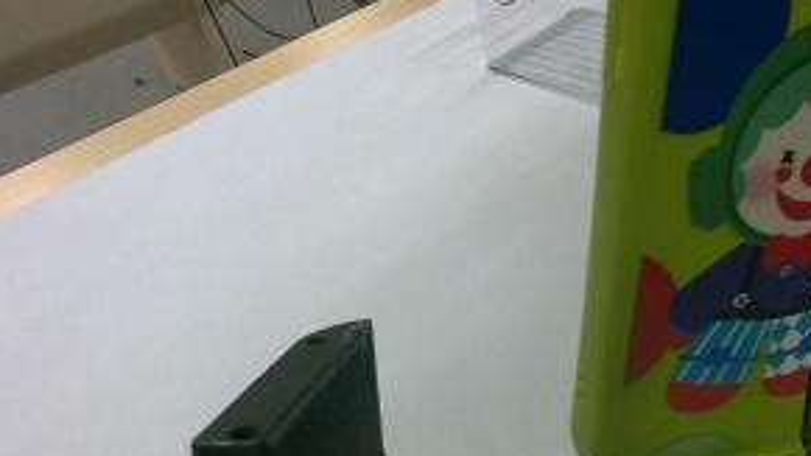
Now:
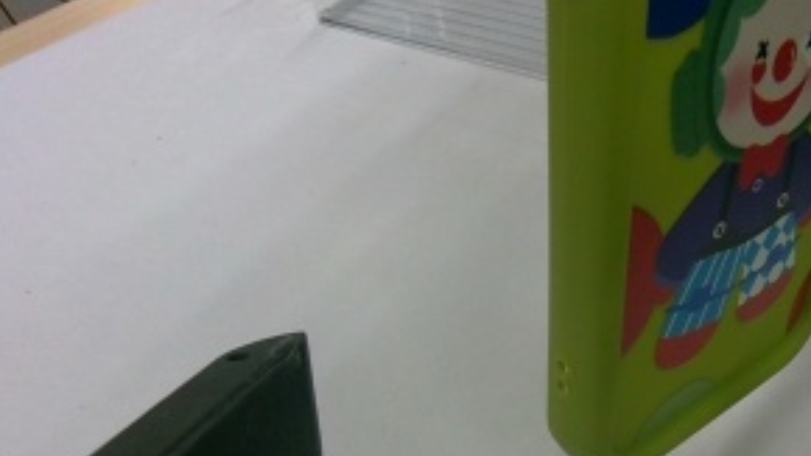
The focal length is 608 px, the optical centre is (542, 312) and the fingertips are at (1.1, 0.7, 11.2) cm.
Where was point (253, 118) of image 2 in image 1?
[423, 155]
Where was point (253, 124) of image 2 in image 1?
[422, 160]
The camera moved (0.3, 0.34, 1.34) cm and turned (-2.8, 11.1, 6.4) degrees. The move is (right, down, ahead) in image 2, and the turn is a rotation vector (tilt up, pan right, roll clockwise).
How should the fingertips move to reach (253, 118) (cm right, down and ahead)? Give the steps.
Match in image 1: (423, 155)
Lens distortion: small, but the shift is too small to rely on once the turn is undone
Depth ≈ 27.3 cm
Right of the camera ≈ -13.1 cm
Down from the camera ≈ -8.8 cm
Offset = (right, down, depth) − fingertips = (-13.1, -8.8, 27.3) − (1.1, 0.7, 11.2) = (-14.2, -9.5, 16.1) cm
Would the fingertips close on that exact spot? no
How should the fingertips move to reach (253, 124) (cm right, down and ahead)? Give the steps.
Match in image 1: (422, 160)
Lens distortion: small, but the shift is too small to rely on once the turn is undone
Depth ≈ 27.0 cm
Right of the camera ≈ -13.0 cm
Down from the camera ≈ -8.4 cm
Offset = (right, down, depth) − fingertips = (-13.0, -8.4, 27.0) − (1.1, 0.7, 11.2) = (-14.1, -9.1, 15.8) cm
Would the fingertips close on that exact spot? no
